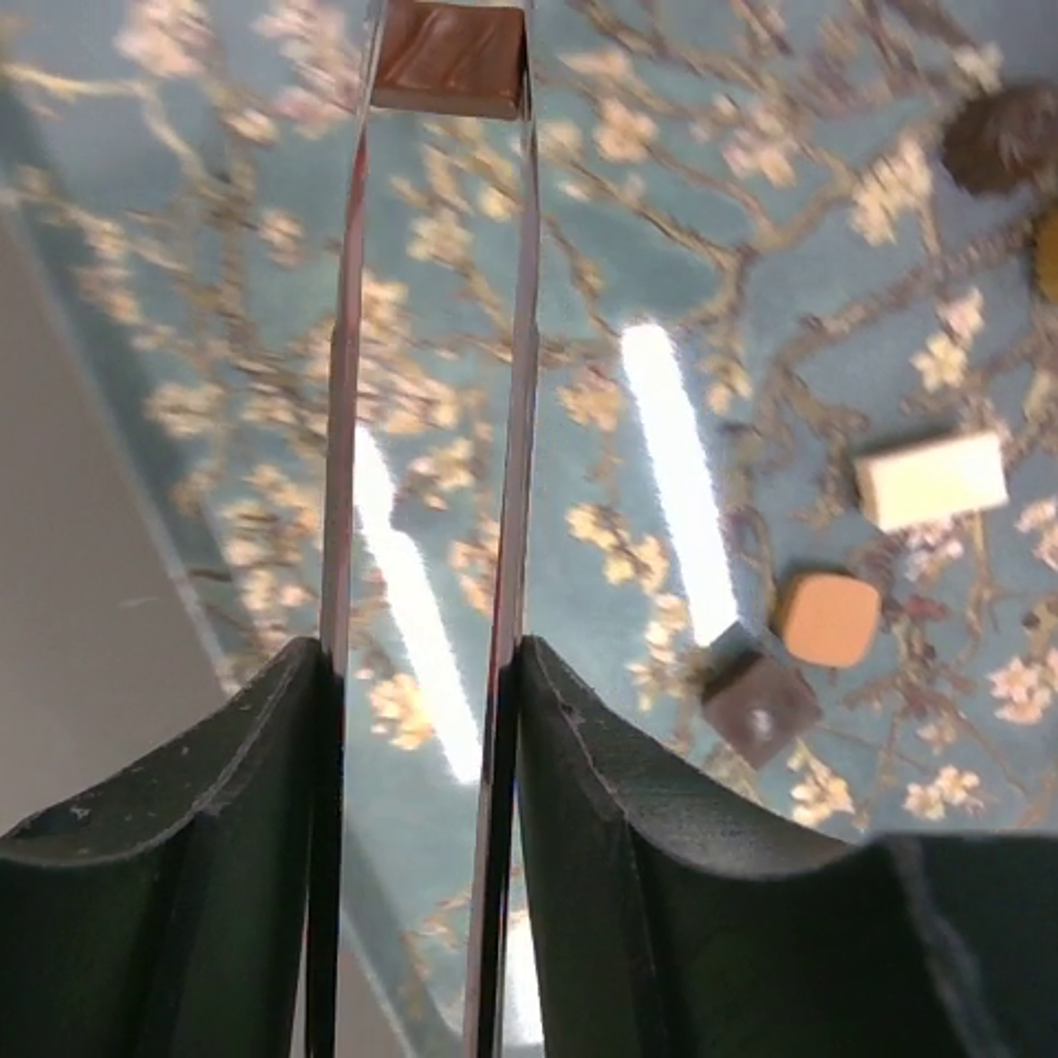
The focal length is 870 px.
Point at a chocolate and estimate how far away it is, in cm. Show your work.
Position in the image: (1006, 133)
Edges: (994, 92), (1022, 180)
Size in the image = √((1022 − 994)² + (180 − 92)²) = 92 px
Actual size ≈ 2.5 cm
Distance = focal length × actual size / size in the image = 870 × 2.5 / 92 = 23.6 cm
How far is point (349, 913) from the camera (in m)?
0.29
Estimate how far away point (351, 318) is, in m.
0.24
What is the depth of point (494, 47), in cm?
16.4
